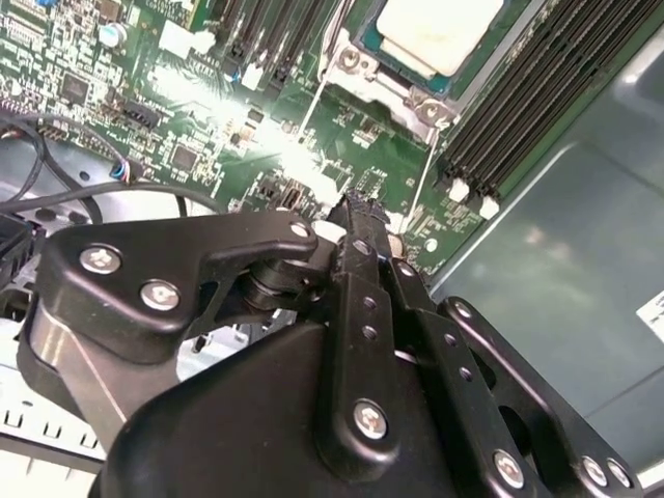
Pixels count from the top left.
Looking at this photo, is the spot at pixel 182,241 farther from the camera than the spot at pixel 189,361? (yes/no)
No.
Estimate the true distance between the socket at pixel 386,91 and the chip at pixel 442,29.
Roughly 0.034 m.
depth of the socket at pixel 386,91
Roughly 0.190 m.
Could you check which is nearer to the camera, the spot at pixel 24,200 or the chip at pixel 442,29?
The chip at pixel 442,29.
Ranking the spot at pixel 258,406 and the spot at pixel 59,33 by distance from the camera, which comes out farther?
The spot at pixel 59,33.
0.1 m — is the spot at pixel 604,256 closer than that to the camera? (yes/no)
No.
